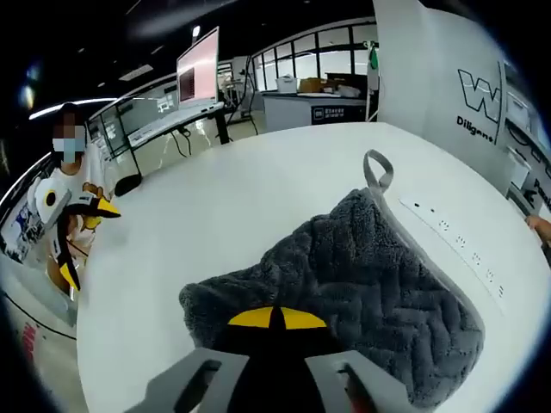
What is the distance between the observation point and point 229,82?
3.756 meters

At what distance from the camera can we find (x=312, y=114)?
1.761m

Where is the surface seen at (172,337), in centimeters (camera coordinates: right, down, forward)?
(-10.4, 11.8, 13.0)

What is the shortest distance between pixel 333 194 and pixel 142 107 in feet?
23.405

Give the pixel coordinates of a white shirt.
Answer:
(74, 182)

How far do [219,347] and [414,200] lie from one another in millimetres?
340

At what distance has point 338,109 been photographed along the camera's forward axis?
6.013 feet

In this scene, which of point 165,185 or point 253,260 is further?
point 165,185

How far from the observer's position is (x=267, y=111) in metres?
2.406

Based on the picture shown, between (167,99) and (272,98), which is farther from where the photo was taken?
(167,99)

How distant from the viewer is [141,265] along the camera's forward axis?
0.198m

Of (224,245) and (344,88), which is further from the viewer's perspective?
(344,88)

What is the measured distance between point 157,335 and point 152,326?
0.045 feet

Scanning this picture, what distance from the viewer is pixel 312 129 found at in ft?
1.834

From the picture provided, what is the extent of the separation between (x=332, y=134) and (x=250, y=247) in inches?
18.58

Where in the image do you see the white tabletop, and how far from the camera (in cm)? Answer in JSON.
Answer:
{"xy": [224, 232], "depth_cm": 23.3}

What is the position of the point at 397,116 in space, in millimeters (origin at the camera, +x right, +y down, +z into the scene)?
(1629, -1403, 1753)

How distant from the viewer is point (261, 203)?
0.273 meters

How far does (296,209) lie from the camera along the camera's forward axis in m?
0.255
